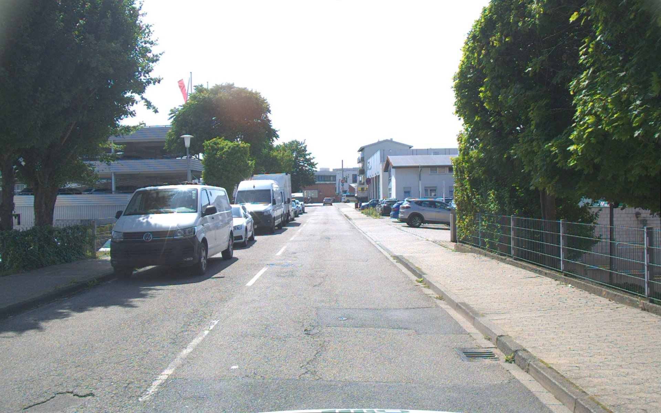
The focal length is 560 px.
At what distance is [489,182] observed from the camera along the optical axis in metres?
15.5

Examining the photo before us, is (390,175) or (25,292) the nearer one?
(25,292)

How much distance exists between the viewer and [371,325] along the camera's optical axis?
278 inches

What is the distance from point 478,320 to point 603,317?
1468mm

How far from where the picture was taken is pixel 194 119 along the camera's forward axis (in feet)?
158

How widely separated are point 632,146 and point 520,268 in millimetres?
3860

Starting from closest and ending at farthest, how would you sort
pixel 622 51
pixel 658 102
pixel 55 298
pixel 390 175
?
pixel 658 102
pixel 622 51
pixel 55 298
pixel 390 175

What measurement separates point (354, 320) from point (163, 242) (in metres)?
5.48

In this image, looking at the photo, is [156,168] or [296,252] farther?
[156,168]

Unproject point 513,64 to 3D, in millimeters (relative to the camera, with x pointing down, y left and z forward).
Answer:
(-2717, -3652, 11410)

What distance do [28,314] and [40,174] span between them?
20.3 feet

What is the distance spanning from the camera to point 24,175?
540 inches

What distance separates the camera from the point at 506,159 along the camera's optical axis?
1261 cm

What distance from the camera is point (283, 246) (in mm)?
18964

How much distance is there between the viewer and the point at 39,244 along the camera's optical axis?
511 inches

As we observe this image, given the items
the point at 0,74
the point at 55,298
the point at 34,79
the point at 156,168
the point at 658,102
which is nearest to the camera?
the point at 658,102

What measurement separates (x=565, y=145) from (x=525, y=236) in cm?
356

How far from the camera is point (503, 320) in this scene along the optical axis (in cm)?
676

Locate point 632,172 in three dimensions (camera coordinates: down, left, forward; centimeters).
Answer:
(-42, -433, 811)

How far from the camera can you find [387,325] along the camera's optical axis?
7.08m

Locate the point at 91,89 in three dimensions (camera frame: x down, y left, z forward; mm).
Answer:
(-2493, 5625, 12777)

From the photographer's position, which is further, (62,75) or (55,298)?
(62,75)

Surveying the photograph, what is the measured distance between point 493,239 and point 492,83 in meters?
3.89
